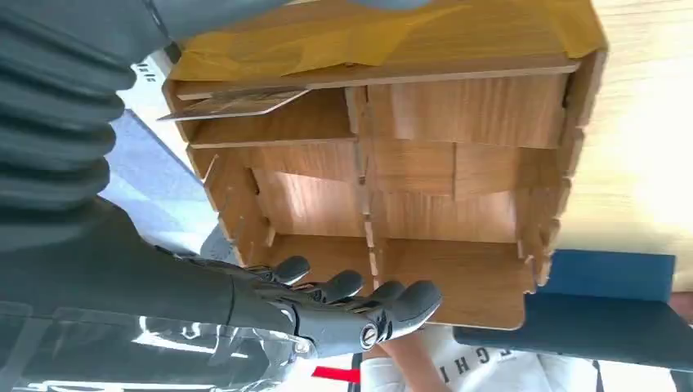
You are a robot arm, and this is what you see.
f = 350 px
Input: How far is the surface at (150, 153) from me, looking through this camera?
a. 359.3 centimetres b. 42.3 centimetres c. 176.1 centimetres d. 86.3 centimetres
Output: c
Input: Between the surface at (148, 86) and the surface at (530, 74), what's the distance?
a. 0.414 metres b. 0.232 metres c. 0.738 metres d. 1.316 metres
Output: b
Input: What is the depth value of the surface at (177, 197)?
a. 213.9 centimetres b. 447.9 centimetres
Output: a
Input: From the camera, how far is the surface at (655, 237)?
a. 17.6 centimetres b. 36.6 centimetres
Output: b
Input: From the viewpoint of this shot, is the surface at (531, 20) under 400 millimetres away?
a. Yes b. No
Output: a
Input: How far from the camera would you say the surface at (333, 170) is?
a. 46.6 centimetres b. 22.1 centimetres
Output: b
